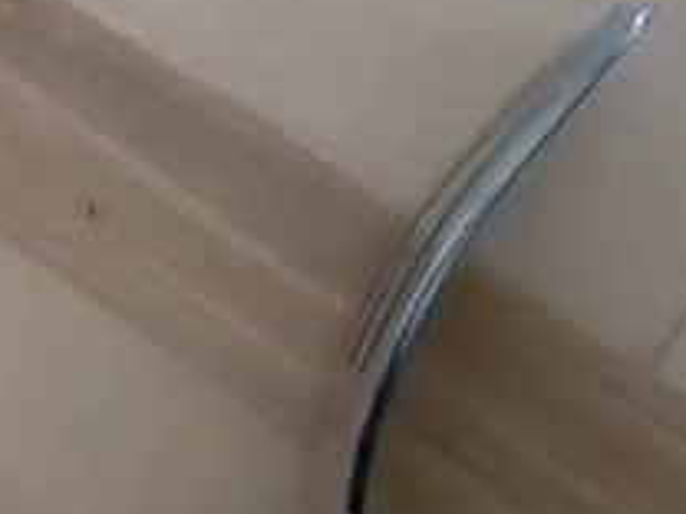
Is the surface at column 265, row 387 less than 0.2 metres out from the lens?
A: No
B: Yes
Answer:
B
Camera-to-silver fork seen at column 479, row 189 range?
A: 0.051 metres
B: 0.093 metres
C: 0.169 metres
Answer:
B
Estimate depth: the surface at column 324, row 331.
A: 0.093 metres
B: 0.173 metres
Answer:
A
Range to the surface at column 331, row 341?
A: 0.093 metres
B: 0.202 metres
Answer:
A
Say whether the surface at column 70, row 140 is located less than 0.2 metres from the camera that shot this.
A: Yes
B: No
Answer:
A
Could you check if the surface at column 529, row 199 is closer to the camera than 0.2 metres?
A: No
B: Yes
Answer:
B
